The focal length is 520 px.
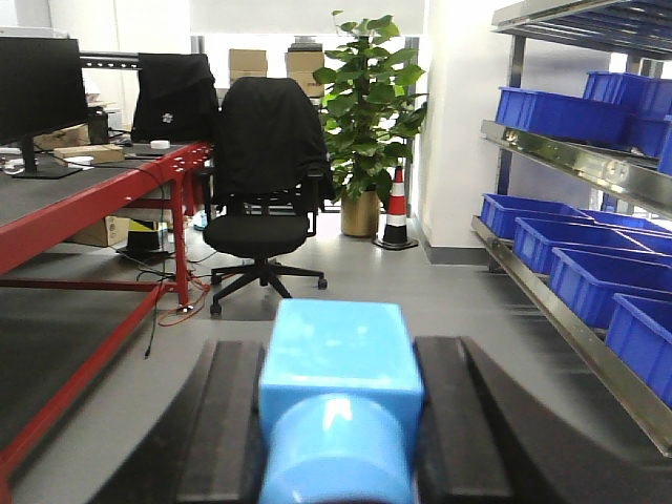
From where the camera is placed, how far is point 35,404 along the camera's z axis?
177.7cm

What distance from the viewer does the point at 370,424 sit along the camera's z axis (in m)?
0.09

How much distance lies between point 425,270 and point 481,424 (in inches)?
117.80

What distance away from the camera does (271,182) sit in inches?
108.08

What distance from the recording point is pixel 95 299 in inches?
100.09

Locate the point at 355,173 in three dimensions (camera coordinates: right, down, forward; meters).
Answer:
(0.136, -0.394, 3.349)

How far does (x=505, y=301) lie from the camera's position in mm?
2645

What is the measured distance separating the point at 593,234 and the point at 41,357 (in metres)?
2.35

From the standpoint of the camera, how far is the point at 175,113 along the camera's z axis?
2654mm

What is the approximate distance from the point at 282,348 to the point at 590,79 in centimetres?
279.9

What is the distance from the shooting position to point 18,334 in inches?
87.36

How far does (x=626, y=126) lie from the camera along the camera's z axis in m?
2.22

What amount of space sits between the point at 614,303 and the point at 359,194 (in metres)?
1.88

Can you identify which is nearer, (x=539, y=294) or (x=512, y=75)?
(x=539, y=294)

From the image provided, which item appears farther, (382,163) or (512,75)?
(382,163)

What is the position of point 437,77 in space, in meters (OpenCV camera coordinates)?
(0.600, -0.920, 3.041)

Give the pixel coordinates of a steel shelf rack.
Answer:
(567, 158)

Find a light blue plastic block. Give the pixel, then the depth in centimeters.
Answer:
[341, 336], 10.0 centimeters

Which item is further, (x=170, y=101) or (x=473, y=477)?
(x=170, y=101)
